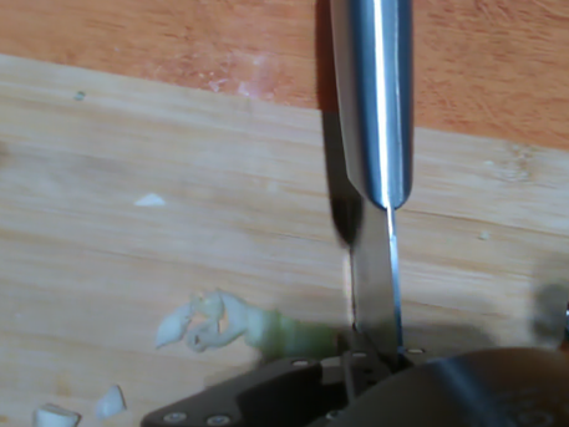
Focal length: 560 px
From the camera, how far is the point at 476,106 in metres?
0.259 m

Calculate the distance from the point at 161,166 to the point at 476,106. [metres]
0.144 m

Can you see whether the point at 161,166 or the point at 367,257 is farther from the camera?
the point at 161,166

